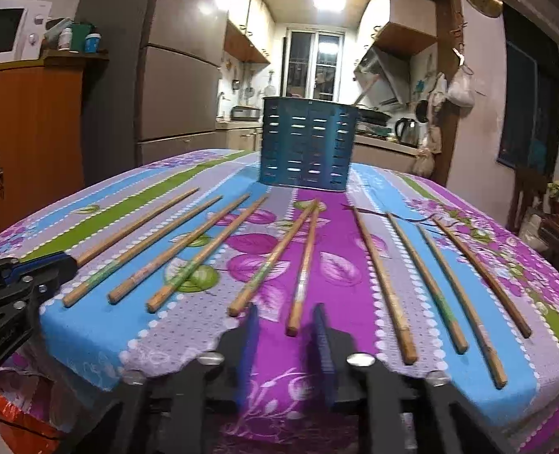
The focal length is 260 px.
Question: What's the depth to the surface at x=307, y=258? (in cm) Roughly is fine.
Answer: 19cm

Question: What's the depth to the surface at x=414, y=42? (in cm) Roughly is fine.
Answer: 136cm

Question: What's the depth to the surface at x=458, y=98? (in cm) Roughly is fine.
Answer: 100cm

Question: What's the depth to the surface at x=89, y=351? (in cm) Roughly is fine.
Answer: 9cm

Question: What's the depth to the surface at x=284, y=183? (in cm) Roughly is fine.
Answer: 40cm

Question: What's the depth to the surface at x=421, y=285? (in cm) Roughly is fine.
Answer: 17cm

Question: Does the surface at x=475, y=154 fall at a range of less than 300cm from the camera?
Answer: yes

